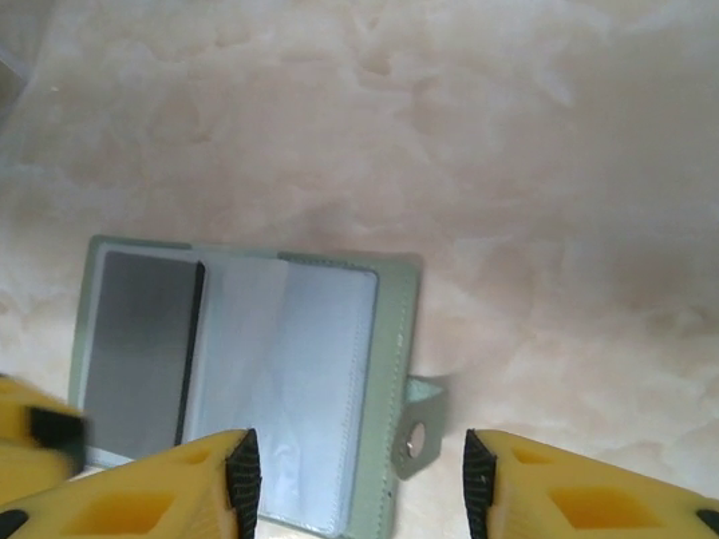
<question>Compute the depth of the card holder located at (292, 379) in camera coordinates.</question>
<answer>0.202 m</answer>
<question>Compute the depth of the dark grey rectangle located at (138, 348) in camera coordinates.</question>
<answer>0.234 m</answer>
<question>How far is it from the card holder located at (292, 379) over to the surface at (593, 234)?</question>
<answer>0.120 m</answer>
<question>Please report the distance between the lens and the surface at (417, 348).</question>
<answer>0.192 m</answer>
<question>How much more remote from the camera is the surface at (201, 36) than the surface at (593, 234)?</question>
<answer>0.066 m</answer>
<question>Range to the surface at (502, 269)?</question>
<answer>0.183 m</answer>
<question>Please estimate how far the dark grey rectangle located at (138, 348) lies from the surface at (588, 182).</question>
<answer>0.196 m</answer>
